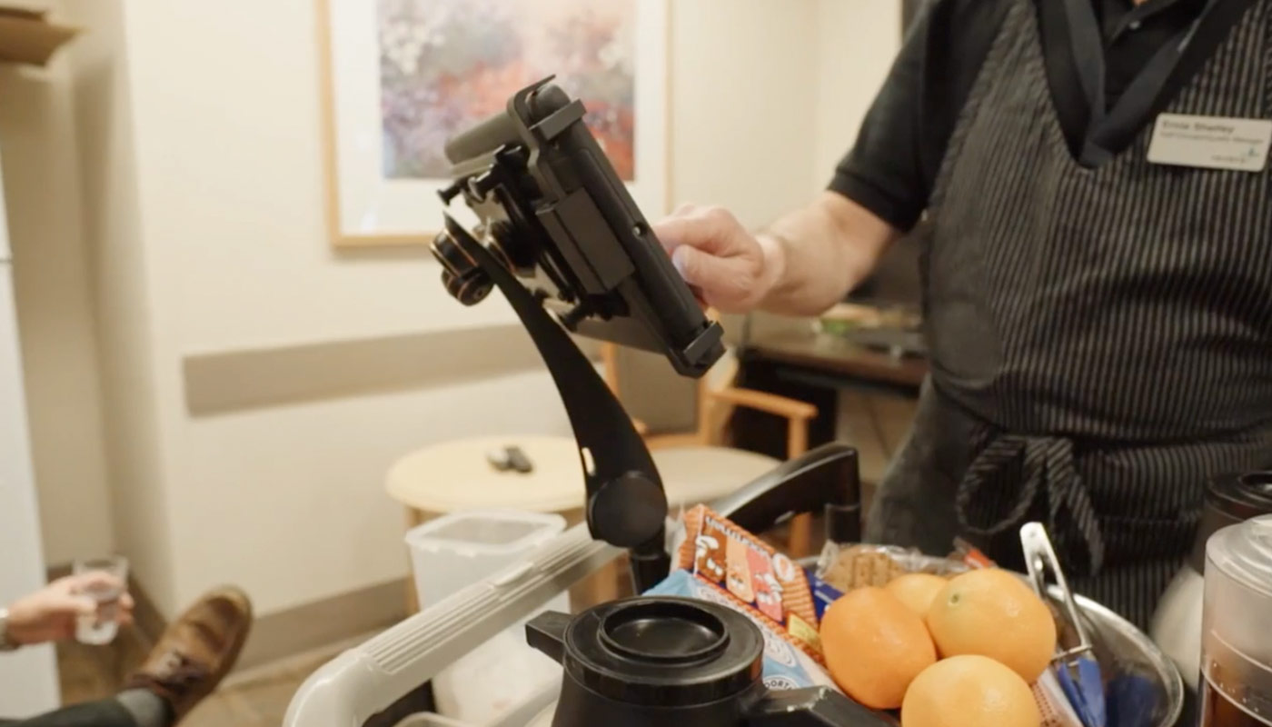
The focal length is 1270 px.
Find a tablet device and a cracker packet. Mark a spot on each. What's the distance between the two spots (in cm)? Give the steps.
Tablet device: pixel (574, 232), depth ≈ 75.3 cm
Cracker packet: pixel (754, 578), depth ≈ 86.0 cm
Difference in the image plane ≈ 25.3 cm
Depth difference = 86.0 - 75.3 = 10.7 cm
Total distance = sqrt(difference in the image plane^2 + depth difference^2) = sqrt(25.3^2 + 10.7^2) = 27.5 cm
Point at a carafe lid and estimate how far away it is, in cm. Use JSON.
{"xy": [664, 651], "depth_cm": 66.8}
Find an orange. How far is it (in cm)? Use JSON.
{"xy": [875, 647], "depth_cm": 78.1}
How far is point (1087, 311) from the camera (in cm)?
108.7
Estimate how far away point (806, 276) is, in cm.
125.8
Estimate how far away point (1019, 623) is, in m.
0.79
